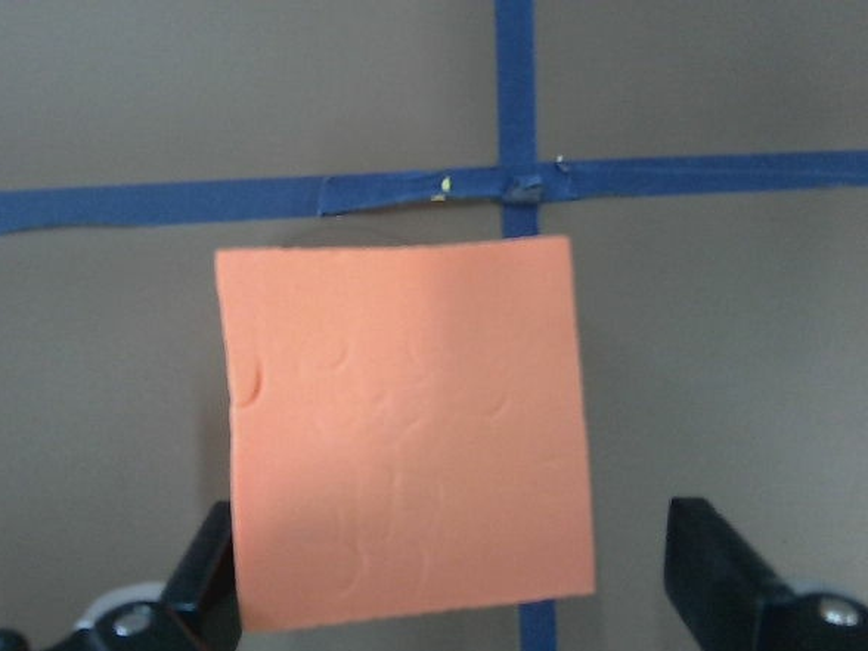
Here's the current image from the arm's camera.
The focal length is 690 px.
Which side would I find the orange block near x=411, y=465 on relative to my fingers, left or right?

Left.

